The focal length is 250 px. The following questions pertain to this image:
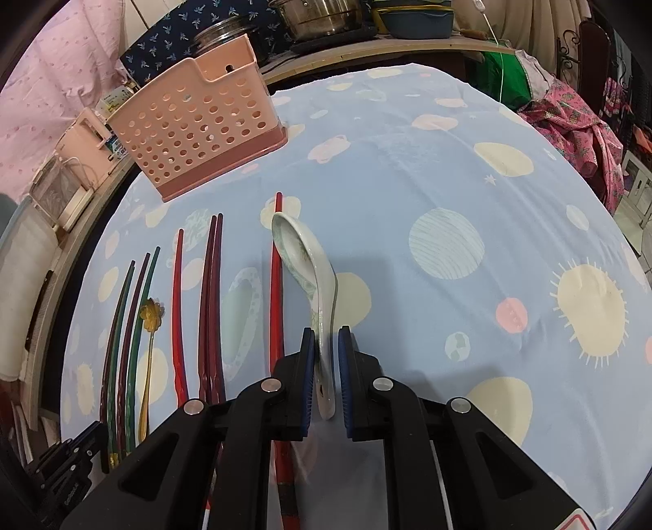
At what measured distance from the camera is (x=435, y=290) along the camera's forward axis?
124 millimetres

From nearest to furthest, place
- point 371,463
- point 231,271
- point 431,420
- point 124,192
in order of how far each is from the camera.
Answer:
1. point 431,420
2. point 371,463
3. point 231,271
4. point 124,192

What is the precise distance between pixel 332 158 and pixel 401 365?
6.94 inches

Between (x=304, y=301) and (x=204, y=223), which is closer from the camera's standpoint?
(x=304, y=301)

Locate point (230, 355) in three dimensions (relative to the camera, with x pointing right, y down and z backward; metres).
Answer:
(-0.058, 0.049, -0.138)

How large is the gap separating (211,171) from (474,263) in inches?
11.02

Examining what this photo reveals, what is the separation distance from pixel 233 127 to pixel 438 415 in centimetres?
29.1

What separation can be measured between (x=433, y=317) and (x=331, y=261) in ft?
0.224

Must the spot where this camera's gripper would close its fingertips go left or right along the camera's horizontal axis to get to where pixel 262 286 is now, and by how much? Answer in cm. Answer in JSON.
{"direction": "left", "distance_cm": 4.2}

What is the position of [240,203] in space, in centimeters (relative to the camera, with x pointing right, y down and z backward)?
(-7.8, -6.3, -21.0)

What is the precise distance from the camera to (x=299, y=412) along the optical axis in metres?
0.067

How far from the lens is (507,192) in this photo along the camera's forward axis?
139 mm

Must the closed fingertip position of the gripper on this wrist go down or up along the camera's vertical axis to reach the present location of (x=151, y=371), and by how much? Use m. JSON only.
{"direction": "down", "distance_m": 0.038}

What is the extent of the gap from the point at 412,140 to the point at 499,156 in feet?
0.261

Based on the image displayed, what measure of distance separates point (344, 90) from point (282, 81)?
290 millimetres

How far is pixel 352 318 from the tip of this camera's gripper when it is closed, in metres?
0.018

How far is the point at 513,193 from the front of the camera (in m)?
0.138

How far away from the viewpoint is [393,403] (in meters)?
0.065

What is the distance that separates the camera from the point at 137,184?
1.225 feet

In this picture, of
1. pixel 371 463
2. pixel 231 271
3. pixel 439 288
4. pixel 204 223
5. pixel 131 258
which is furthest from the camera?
pixel 131 258

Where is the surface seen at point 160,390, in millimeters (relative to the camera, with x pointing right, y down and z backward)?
(-120, 83, -138)

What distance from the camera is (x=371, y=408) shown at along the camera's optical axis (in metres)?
0.067

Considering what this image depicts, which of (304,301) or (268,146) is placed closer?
(304,301)

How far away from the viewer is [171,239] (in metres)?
0.221

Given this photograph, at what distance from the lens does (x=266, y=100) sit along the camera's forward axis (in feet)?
0.706

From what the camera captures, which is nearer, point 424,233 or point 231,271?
point 424,233

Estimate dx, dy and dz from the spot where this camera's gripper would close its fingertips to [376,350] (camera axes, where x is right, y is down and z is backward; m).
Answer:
(0.023, 0.000, 0.011)
